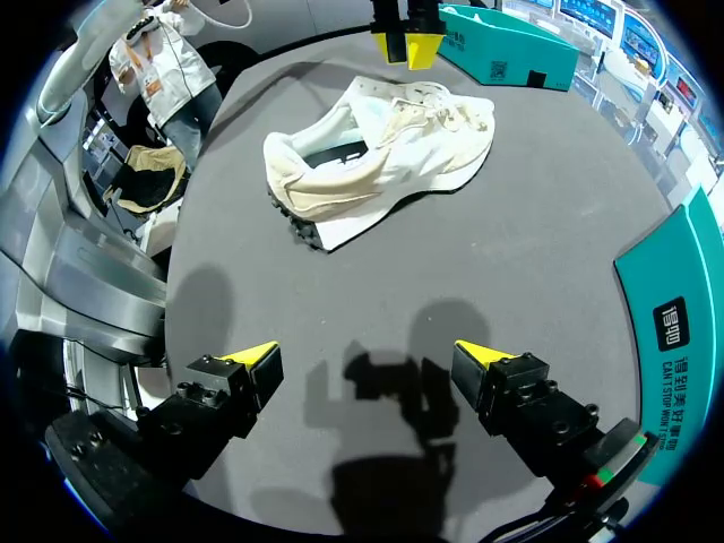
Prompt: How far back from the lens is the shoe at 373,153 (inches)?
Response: Depth: 8 inches.

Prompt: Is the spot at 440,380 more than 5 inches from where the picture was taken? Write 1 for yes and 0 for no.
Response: 1

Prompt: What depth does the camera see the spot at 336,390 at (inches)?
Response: Depth: 8 inches.

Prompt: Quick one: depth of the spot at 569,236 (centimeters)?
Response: Close to 21 centimeters.

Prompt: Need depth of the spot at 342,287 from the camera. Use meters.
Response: It's roughly 0.23 meters from the lens.

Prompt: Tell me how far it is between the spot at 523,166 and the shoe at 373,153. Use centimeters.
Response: Roughly 21 centimeters in a straight line.

